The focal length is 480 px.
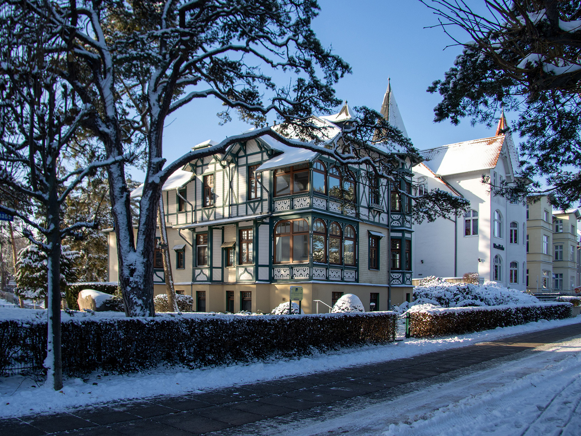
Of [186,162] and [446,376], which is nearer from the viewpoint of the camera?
[446,376]

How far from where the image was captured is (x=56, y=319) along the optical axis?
813 centimetres

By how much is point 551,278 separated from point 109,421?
55.4 meters

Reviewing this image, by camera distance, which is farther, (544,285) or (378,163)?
(544,285)

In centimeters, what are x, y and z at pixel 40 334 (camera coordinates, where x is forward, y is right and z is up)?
(894, -466, -218)

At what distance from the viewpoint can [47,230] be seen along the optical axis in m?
8.13

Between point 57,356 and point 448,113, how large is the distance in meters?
8.73

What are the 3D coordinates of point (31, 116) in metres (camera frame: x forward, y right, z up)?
(7.69, -4.16, 1.63)

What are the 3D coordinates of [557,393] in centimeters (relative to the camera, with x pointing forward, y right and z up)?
(805, 456, -299)

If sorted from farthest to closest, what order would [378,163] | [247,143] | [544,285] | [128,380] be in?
[544,285], [247,143], [378,163], [128,380]

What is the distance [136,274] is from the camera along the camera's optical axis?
1260 centimetres

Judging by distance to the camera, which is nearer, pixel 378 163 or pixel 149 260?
pixel 149 260

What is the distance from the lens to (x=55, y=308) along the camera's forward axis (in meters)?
8.09

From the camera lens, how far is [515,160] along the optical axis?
153ft

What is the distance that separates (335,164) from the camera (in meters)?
17.1

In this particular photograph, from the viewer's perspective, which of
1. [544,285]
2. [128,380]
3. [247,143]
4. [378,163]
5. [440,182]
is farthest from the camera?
[544,285]

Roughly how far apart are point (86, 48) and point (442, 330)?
16.1m

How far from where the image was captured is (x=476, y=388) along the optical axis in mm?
9160

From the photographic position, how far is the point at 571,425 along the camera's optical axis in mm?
6092

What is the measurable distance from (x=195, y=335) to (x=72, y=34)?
7.44m

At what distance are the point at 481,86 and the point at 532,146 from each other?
3.30m

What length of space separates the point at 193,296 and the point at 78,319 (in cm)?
1899

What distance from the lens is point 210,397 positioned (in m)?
8.38
